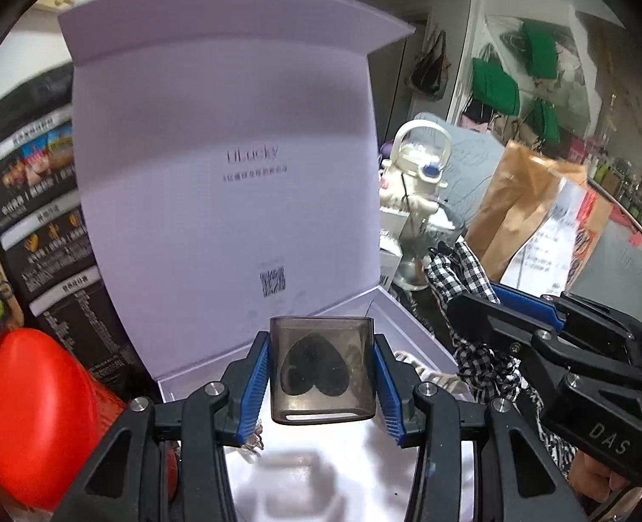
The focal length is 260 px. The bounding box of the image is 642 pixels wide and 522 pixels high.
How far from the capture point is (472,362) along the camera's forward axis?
4.10 inches

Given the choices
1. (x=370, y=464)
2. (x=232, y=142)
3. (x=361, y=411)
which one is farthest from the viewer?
(x=370, y=464)

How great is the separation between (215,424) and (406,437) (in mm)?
57

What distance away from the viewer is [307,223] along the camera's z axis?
7.46 inches

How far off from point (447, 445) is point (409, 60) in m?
3.147

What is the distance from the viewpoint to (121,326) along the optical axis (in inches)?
5.50

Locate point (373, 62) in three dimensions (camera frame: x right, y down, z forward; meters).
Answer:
(0.675, -2.526, 2.563)

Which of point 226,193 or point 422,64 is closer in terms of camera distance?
point 226,193

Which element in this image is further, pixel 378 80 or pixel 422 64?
pixel 378 80

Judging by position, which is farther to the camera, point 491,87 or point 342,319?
point 491,87

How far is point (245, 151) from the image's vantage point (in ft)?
0.485

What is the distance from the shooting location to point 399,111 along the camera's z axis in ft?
8.124

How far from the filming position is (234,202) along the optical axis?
0.154 metres

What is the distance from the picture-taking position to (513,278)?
0.682 ft

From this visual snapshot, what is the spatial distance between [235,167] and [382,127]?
3.202 meters

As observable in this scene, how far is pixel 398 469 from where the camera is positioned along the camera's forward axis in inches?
6.56

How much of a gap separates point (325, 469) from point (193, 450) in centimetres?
17.3

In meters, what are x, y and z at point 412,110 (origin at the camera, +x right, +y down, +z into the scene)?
(0.845, -1.394, 2.019)

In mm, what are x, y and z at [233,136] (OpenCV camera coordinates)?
(-53, -77, 141)

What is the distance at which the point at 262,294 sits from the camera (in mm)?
184

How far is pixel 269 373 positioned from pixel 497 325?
9.7cm

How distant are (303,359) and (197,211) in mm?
107

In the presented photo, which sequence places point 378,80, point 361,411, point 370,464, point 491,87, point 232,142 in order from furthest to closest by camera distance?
point 378,80, point 491,87, point 370,464, point 232,142, point 361,411
